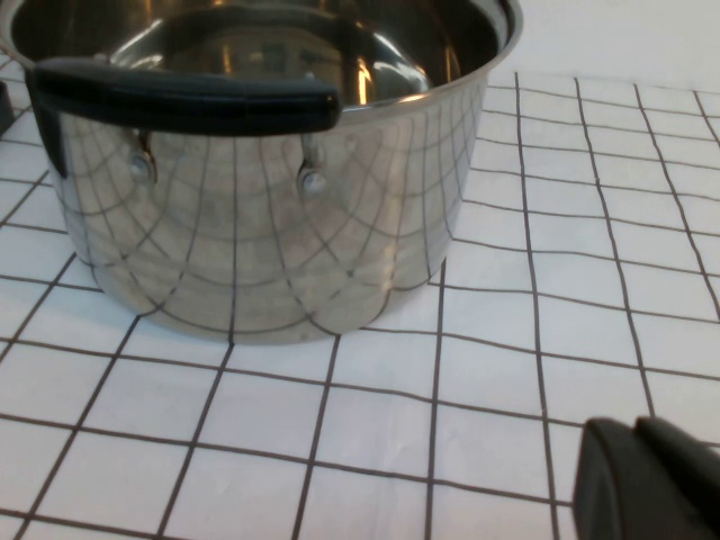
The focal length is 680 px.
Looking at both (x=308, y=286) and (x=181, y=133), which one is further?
(x=308, y=286)

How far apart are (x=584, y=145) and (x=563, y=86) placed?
0.260ft

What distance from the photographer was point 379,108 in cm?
23.5

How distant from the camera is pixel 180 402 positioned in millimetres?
290

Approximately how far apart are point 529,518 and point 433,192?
0.139 m

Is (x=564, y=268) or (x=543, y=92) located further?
(x=543, y=92)

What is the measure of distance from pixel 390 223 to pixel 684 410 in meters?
0.156

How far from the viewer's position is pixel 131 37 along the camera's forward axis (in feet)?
1.203

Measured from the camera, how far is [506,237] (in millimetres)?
385

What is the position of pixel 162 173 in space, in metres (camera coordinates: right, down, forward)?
(-0.070, -0.040, 0.247)

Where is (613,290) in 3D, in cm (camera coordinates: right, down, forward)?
(13.4, 0.3, 36.0)

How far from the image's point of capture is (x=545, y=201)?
41.2 cm

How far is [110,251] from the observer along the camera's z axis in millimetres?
296

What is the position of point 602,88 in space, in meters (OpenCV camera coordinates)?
(0.183, -0.148, 0.516)

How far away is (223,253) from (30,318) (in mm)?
111

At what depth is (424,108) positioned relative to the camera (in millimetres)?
252

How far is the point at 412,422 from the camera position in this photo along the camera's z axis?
291 millimetres

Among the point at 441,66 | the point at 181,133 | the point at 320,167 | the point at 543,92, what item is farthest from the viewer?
the point at 543,92

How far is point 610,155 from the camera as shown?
0.453 meters

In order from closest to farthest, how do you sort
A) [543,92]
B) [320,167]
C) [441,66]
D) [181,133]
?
1. [181,133]
2. [320,167]
3. [441,66]
4. [543,92]

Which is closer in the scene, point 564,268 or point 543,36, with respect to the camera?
point 564,268

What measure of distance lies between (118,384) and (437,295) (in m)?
0.157

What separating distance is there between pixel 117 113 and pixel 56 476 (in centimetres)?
15.6
